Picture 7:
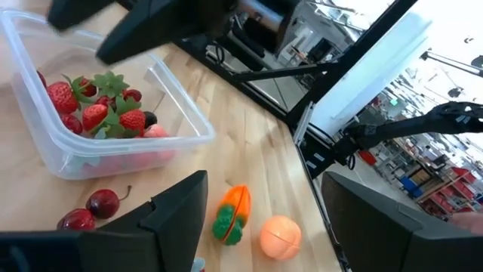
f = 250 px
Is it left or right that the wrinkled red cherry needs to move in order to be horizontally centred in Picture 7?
right
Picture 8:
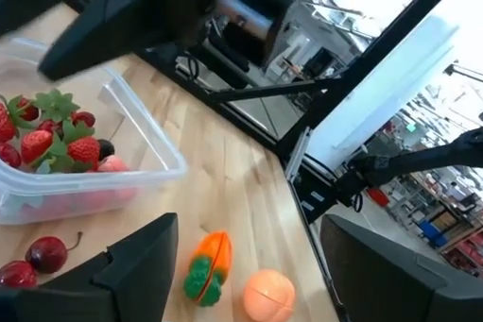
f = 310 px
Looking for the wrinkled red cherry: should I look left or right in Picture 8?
left
